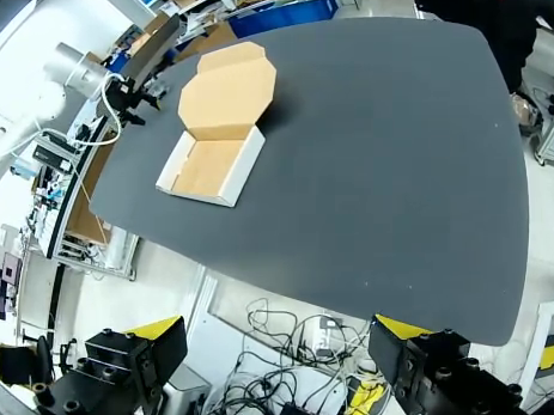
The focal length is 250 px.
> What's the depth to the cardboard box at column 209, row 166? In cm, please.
48.8 cm or so.
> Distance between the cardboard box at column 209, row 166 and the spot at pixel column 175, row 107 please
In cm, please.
About 35.4 cm, straight-line.
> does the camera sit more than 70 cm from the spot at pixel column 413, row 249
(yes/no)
No
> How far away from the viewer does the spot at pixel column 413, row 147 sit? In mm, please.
It's roughly 321 mm from the lens.
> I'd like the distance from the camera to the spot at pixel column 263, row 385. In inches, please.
33.3 in, roughly.
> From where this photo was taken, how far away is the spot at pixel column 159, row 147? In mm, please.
About 627 mm.
